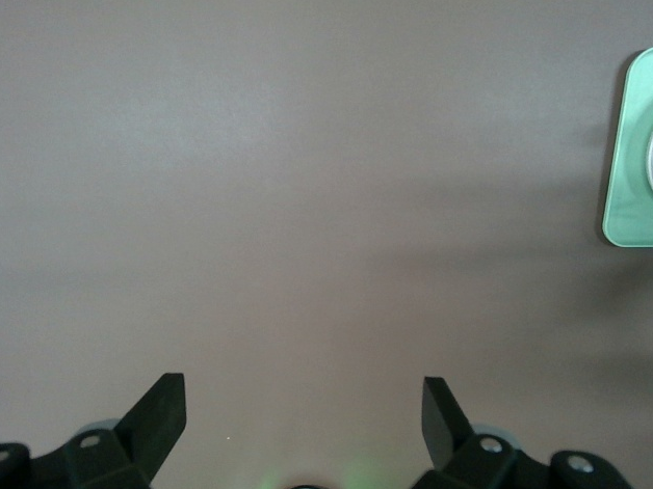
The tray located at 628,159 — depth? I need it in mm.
548 millimeters.
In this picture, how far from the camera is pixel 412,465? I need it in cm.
67.2 centimeters.
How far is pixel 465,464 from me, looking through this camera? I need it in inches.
3.8 inches.
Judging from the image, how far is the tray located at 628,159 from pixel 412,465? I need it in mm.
575 millimeters.
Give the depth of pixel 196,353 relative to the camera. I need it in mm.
640 millimeters.
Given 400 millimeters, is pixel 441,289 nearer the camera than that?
No.
